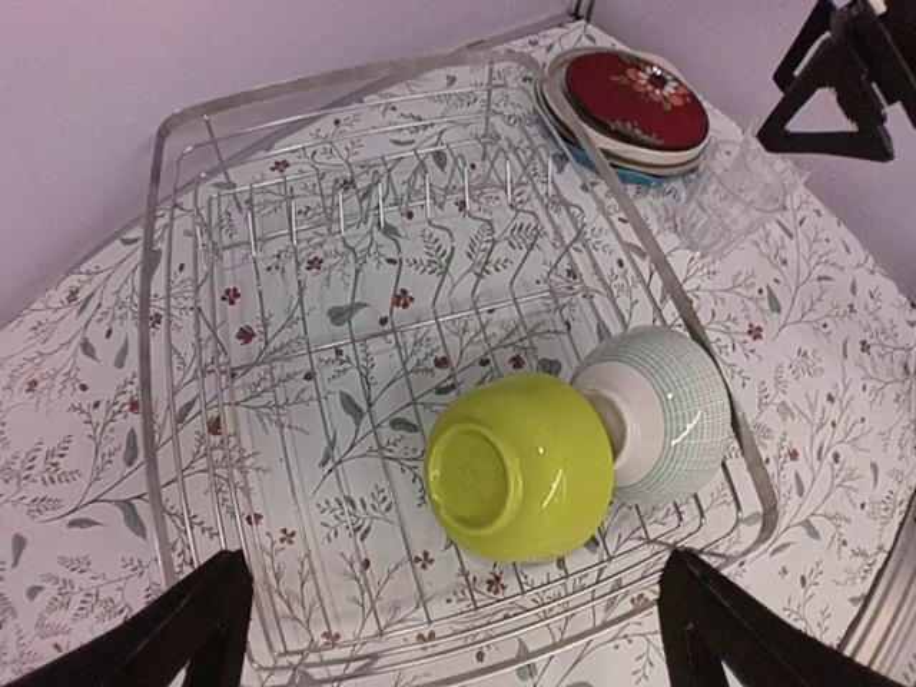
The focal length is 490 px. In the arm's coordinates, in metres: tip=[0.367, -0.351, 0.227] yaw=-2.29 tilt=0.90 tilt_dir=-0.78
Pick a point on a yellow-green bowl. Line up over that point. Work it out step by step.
Yellow-green bowl: at (520, 461)
Spot straight below the gripper: (428, 565)
Gap right in the image ≈ 0.039 m
Gap up in the image ≈ 0.051 m
Image right, in the arm's axes = (cos(yaw), sin(yaw)) = (cos(-2.29), sin(-2.29)) = (-0.659, -0.752)
Image up, in the arm's axes = (-sin(yaw), cos(yaw)) = (0.752, -0.659)
Move = gap right · image right + gap up · image up = 0.039 · (-0.659, -0.752) + 0.051 · (0.752, -0.659) = (0.013, -0.063) m
Goal = tip + move = (0.367, -0.351) + (0.013, -0.063) = (0.380, -0.414) m
Length of the move = √(0.013² + (-0.063)²) = 0.064 m
Already lined up (within 0.02 m)? 0.064 ≥ 0.02, so no
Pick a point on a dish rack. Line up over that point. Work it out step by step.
Dish rack: at (369, 256)
Spot straight below the gripper: (428, 565)
Gap right in the image ≈ -0.052 m
Gap up in the image ≈ 0.236 m
Image right, in the arm's axes = (cos(yaw), sin(yaw)) = (cos(-2.29), sin(-2.29)) = (-0.659, -0.752)
Image up, in the arm's axes = (-sin(yaw), cos(yaw)) = (0.752, -0.659)
Move = gap right · image right + gap up · image up = -0.052 · (-0.659, -0.752) + 0.236 · (0.752, -0.659) = (0.212, -0.116) m
Goal = tip + move = (0.367, -0.351) + (0.212, -0.116) = (0.579, -0.467) m
Length of the move = √(0.212² + (-0.116)²) = 0.242 m
Already lined up (within 0.02 m)? 0.242 ≥ 0.02, so no
